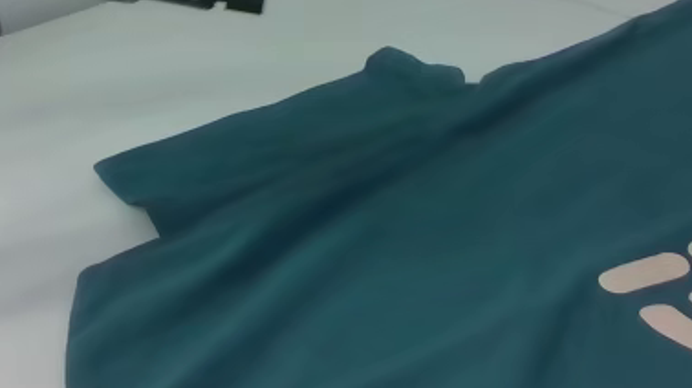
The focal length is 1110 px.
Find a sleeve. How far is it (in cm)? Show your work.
Position in the image: (202, 171)
Edges: (126, 202), (458, 71)
Span in the image = √((458 - 126)² + (202 - 71)²) = 357 px
True span ≈ 19.4 cm
Depth = focal length × true span / span in the image = 1110 × 19.4 / 357 = 60.3 cm
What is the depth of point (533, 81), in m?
0.573
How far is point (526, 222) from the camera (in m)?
0.460
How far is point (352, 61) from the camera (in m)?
0.660
